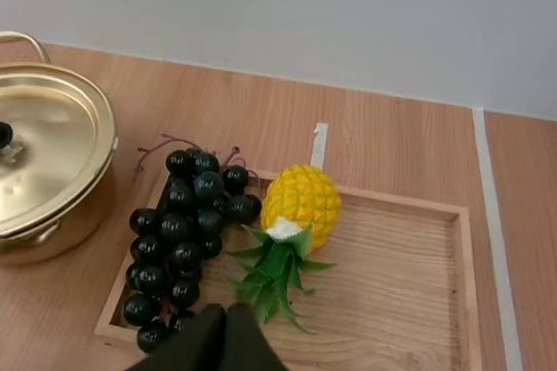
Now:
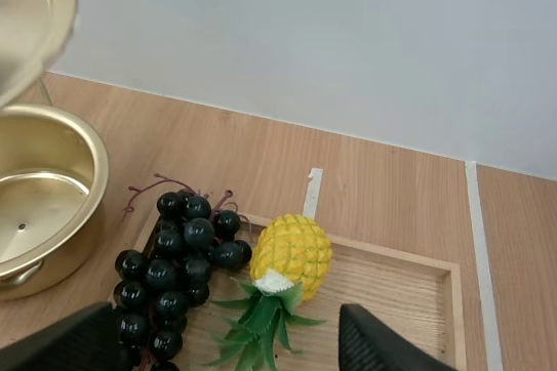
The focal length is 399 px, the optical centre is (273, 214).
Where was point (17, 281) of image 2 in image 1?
[38, 241]
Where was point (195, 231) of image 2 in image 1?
[205, 184]
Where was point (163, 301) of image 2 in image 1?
[178, 252]
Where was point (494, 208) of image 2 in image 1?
[503, 153]
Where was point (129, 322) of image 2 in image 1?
[147, 272]
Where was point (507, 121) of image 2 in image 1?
[514, 62]
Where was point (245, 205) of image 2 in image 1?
[253, 161]
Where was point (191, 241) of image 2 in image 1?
[201, 194]
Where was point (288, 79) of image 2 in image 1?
[289, 33]
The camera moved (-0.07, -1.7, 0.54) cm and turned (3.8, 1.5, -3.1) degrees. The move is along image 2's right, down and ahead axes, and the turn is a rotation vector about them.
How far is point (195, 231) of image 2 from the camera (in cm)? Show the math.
In image 1: (205, 184)
Lens distortion: small
With the camera's turn undone = (205, 184) rotated by (-3.8, -1.5, 3.1) degrees = (195, 207)
Shift in y = 207 - 231 = -24 px
Pixels from centre = 207 - 214 = -7 px
Depth = (focal length × move down - pixels from centre × move ahead) / shift = (399 × (-1.7) - (-7) × 0.54) / (-24) = (-678.3 - (-3.78)) / (-24) = -674.52 / (-24) = 28.1 cm
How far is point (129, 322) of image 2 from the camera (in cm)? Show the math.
In image 1: (147, 272)
Lens distortion: small
With the camera's turn undone = (147, 272) rotated by (-3.8, -1.5, 3.1) degrees = (130, 293)
Shift in y = 293 - 322 = -29 px
Pixels from centre = 293 - 214 = 79 px
Depth = (focal length × move down - pixels from centre × move ahead) / shift = (399 × (-1.7) - 79 × 0.54) / (-29) = (-678.3 - 42.66) / (-29) = -720.96 / (-29) = 24.9 cm
